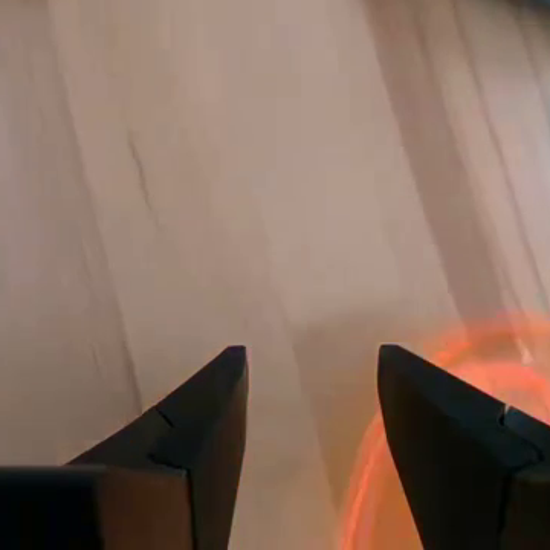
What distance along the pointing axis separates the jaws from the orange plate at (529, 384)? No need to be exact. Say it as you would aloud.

Three inches.

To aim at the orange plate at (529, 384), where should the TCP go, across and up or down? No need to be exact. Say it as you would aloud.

Right four inches, down two inches.

